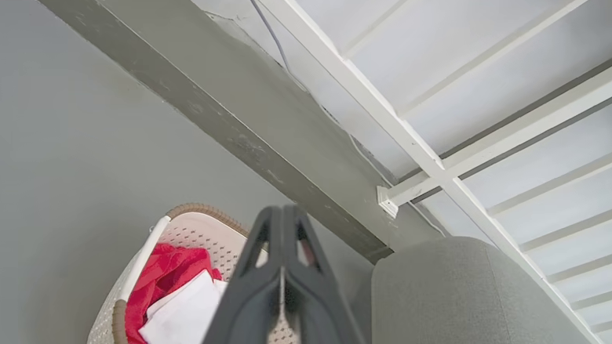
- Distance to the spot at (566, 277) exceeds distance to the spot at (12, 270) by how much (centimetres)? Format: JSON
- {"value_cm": 75.8}
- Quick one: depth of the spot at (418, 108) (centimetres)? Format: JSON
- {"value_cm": 84.4}
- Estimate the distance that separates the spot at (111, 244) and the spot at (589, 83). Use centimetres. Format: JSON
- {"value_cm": 92.3}
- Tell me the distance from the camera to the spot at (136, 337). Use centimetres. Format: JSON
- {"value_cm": 38.5}
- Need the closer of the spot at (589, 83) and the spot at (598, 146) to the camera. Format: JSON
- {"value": "spot at (589, 83)"}
